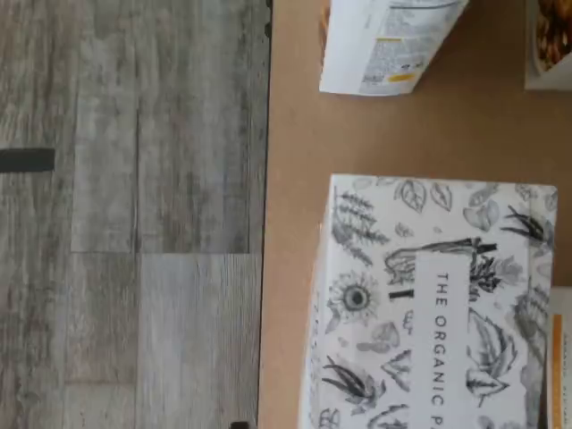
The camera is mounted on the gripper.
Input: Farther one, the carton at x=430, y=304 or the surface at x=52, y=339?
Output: the surface at x=52, y=339
